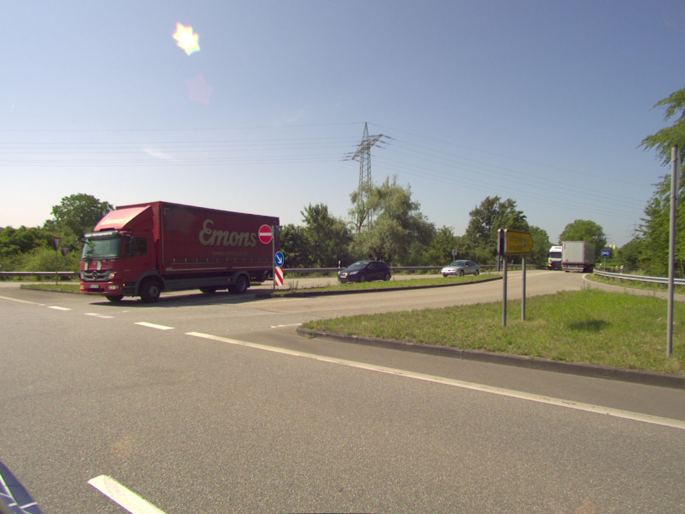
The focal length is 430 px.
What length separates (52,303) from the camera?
1528 cm

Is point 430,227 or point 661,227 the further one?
point 430,227

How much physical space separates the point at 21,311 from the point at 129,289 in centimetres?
307

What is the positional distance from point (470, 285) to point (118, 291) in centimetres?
1808

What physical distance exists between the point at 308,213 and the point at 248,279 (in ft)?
95.4

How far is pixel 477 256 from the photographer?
211 ft

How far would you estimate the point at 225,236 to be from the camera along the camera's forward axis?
60.4ft

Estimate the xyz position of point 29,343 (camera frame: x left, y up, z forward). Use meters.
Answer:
(5.64, -1.51, 7.57)

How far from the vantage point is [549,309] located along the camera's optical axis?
457 inches

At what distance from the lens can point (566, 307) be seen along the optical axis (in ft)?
37.7

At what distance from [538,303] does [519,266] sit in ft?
170

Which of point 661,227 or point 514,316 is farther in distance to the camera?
point 661,227

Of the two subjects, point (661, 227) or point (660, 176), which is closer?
point (660, 176)

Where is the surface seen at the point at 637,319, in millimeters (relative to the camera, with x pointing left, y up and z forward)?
(-6456, -1326, 9517)

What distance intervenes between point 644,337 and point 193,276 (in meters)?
15.7

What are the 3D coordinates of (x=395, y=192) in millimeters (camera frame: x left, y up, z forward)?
(-7157, 8541, 57764)

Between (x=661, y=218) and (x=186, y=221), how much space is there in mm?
33784

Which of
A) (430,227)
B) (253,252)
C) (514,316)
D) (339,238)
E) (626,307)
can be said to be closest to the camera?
(514,316)

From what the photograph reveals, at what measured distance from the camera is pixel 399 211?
50778 millimetres

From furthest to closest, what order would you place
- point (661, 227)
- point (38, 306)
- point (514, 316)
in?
point (661, 227)
point (38, 306)
point (514, 316)

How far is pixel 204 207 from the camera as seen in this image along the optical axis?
56.6 ft

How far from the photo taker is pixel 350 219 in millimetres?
54102

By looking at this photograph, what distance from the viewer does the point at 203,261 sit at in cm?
1724
